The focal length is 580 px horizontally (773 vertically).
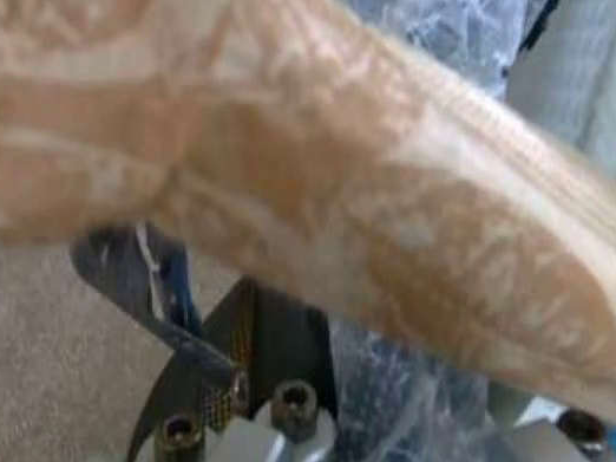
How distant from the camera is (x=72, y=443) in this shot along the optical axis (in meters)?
0.403

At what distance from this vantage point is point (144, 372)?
17.69 inches

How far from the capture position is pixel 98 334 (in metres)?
0.448

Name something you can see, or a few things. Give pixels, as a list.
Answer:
- white slipper (594, 40)

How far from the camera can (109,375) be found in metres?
0.437

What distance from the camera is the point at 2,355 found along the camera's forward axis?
0.413 m

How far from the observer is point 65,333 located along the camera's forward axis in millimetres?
439

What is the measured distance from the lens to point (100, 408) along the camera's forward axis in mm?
422
